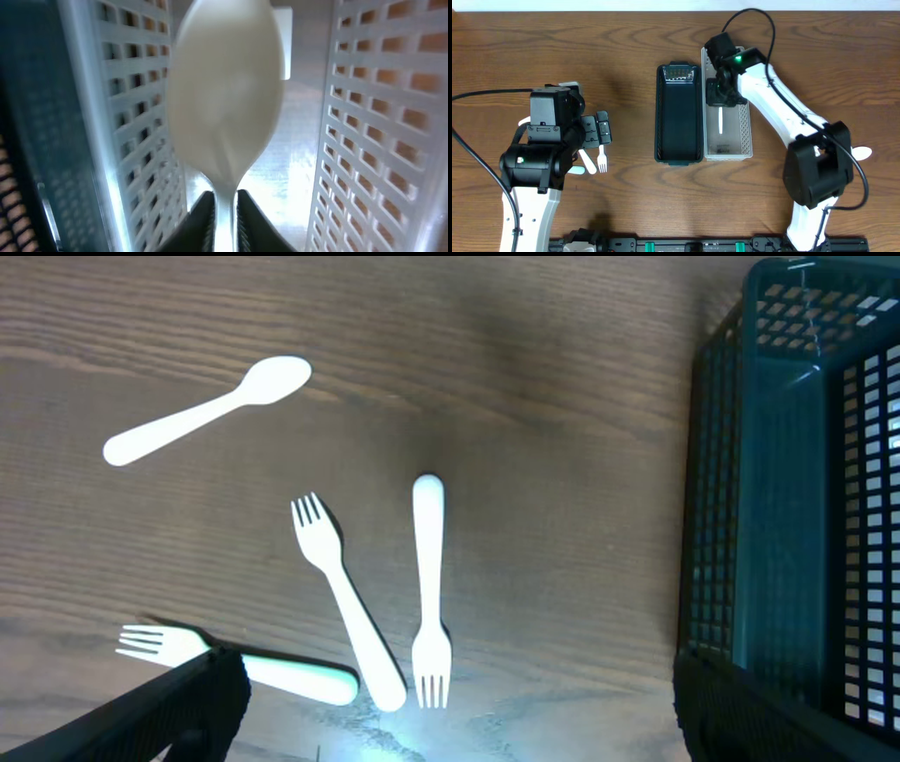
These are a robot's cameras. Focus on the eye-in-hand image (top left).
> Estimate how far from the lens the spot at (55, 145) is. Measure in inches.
roughly 7.0 in
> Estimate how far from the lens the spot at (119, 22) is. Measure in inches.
roughly 3.7 in
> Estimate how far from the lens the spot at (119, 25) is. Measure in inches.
roughly 3.7 in
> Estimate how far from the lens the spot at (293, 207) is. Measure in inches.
roughly 7.5 in
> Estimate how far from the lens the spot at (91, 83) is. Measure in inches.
roughly 3.3 in
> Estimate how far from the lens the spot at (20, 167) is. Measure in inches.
roughly 6.7 in
